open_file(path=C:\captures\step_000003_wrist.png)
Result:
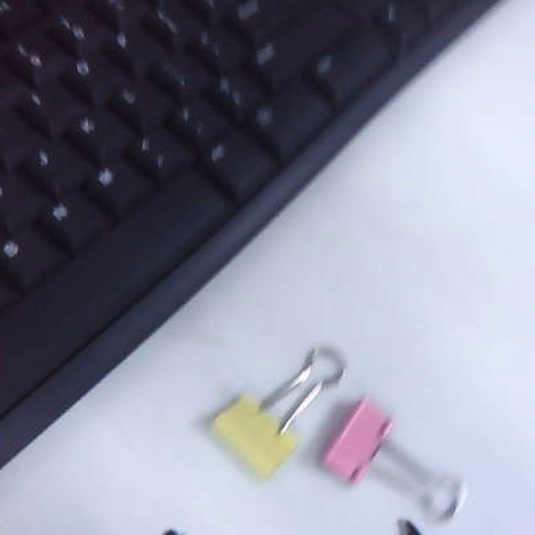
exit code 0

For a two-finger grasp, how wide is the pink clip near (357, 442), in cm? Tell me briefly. Measured across, the pink clip near (357, 442) comes to 1.5 centimeters.
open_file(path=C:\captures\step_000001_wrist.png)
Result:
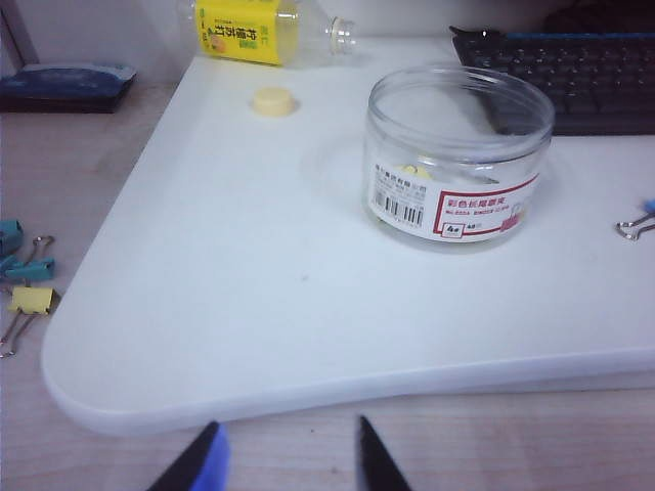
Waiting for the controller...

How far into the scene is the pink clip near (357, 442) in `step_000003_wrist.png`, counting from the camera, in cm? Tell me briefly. The pink clip near (357, 442) in `step_000003_wrist.png` sits 19.6 centimeters from the camera.
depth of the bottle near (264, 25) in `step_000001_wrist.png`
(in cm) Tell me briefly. The range from the camera to the bottle near (264, 25) in `step_000001_wrist.png` is 42.3 centimeters.
